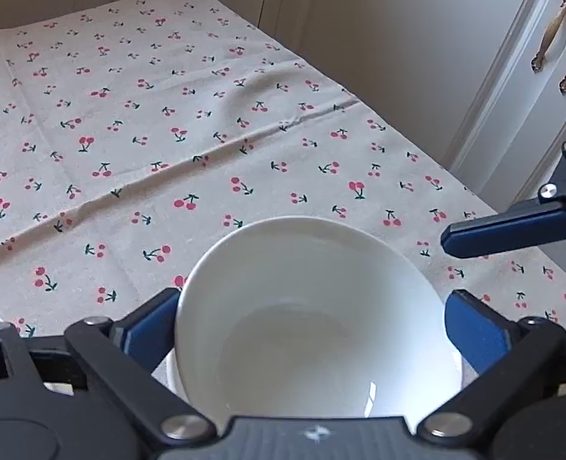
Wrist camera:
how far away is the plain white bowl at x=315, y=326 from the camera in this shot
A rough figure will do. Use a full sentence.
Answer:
By my estimate, the plain white bowl at x=315, y=326 is 8 inches from the camera.
